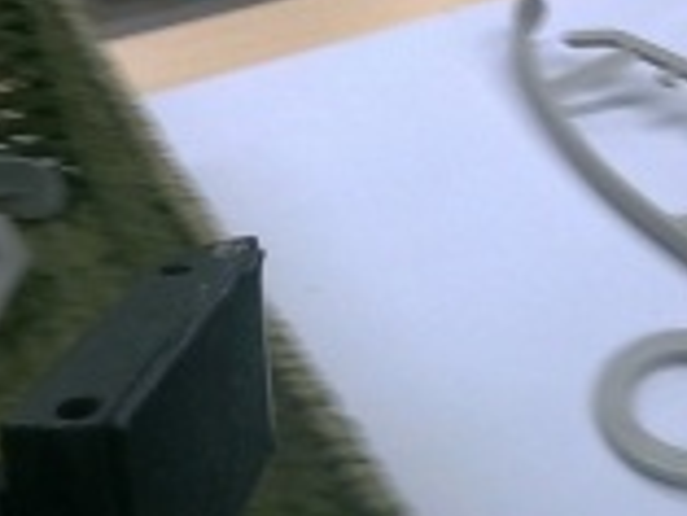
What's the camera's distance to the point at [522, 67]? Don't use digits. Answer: Forty-six centimetres
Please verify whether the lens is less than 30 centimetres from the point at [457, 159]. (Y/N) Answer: N
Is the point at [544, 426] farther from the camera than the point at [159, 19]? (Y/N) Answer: N
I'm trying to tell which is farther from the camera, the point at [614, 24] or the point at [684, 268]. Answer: The point at [614, 24]
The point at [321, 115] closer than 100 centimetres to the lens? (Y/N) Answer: Y
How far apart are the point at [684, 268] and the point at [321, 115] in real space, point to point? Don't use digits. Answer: Nineteen centimetres
